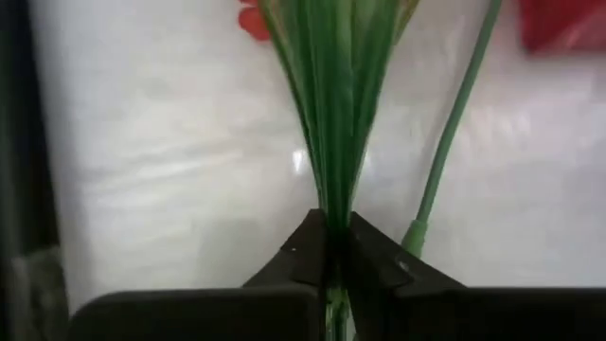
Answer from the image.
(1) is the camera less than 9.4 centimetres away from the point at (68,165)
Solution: no
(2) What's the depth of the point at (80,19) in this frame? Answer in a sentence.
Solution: The camera sees the point at (80,19) at a depth of 13.0 centimetres.
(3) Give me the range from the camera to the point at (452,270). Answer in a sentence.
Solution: Seen from the camera, the point at (452,270) lies at a depth of 12.4 centimetres.
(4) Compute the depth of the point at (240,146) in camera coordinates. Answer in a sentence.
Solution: The estimated depth of the point at (240,146) from the camera is 12.7 centimetres.
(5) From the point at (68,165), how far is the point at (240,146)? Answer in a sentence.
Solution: Measured point to point, the point at (68,165) and the point at (240,146) are 7.1 centimetres apart.
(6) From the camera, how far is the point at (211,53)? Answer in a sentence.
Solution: The depth of the point at (211,53) is 13.0 centimetres.
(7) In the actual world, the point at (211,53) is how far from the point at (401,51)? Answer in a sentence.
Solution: The point at (401,51) lies at a distance from the point at (211,53) of about 8.0 centimetres.
